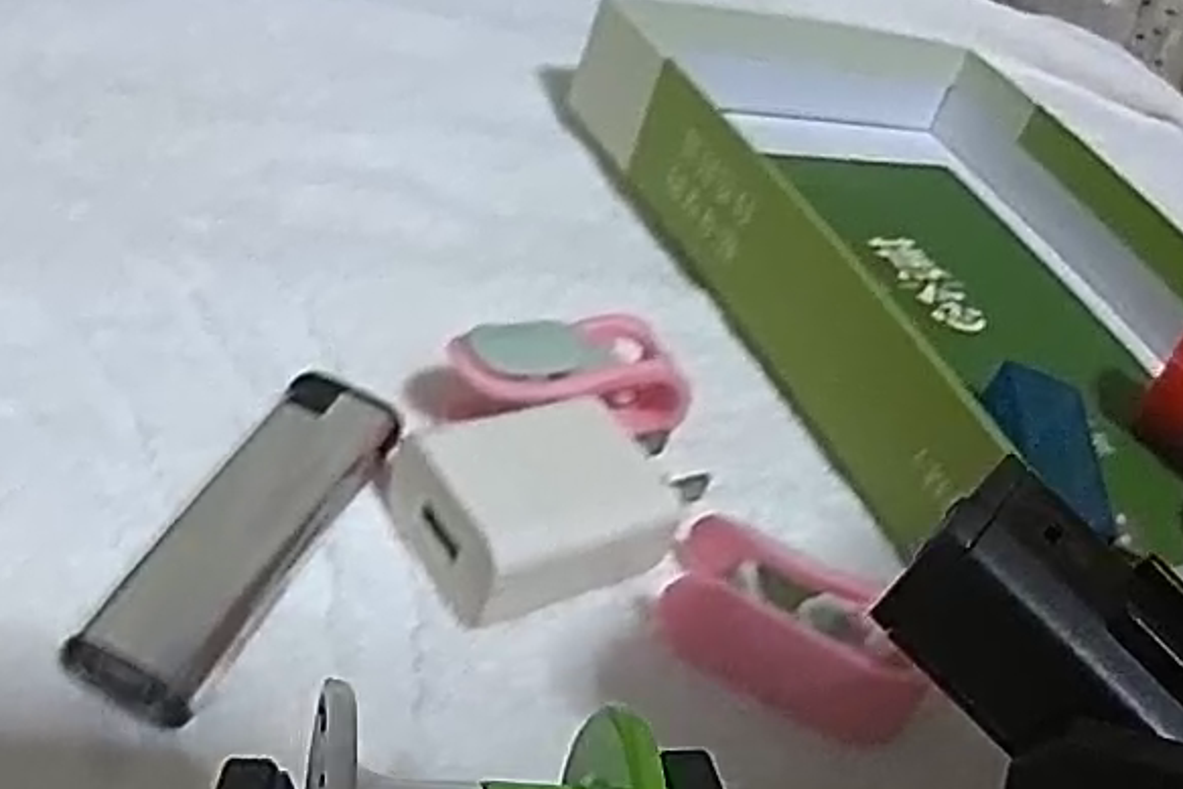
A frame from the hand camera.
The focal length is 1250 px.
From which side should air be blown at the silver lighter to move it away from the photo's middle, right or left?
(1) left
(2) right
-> 2
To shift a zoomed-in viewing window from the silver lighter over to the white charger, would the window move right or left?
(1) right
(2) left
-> 1
